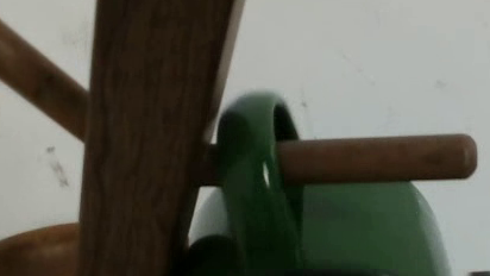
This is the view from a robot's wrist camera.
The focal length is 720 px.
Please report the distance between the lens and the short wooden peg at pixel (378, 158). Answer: 154 millimetres.
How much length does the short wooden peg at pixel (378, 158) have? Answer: 45 millimetres.
